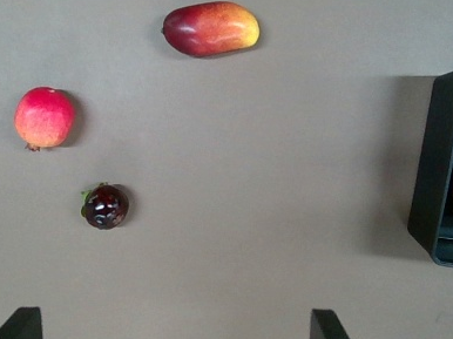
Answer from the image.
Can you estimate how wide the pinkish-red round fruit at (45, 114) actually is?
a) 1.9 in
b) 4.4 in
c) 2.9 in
c)
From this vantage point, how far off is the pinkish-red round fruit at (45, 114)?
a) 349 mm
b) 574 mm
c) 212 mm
b)
